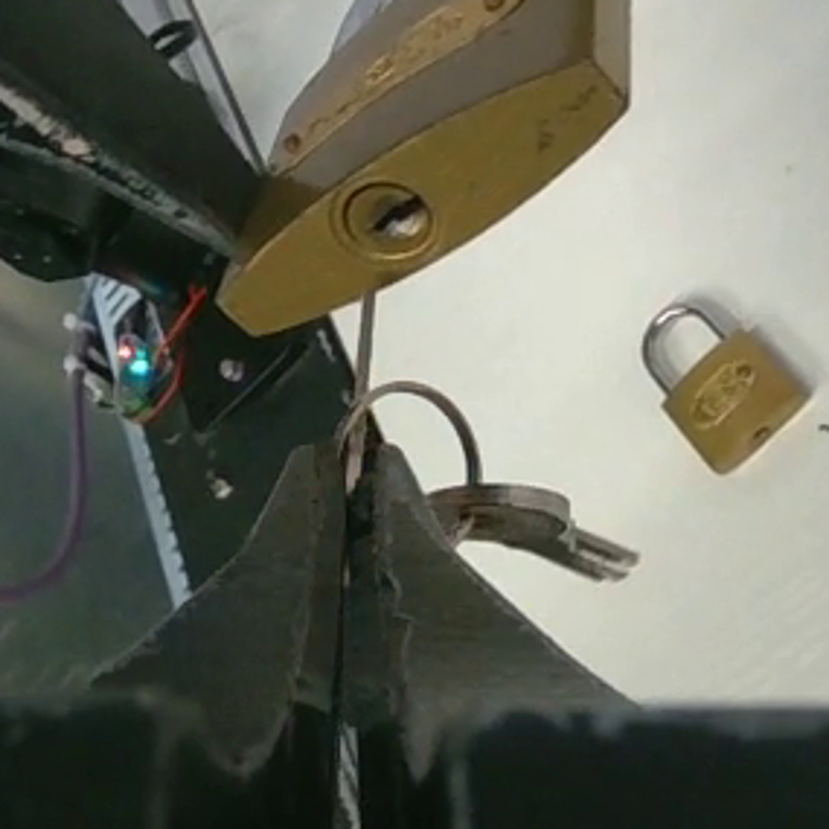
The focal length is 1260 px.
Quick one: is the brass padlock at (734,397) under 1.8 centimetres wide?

No

